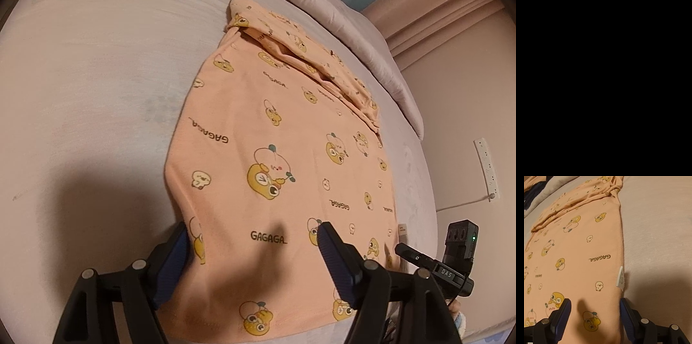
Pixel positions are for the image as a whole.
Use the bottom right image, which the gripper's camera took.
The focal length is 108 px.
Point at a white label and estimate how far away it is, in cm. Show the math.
Location: (620, 278)
Opposite edges: (620, 288), (622, 265)
Span in pixels = √((622 − 620)² + (288 − 265)²) = 23 px
Physical span ≈ 2.4 cm
Depth = focal length × physical span ÷ span in pixels = 108 × 2.4 ÷ 23 = 11.3 cm
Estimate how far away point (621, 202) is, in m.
0.16
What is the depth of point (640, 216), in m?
0.13
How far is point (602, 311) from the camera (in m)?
0.12
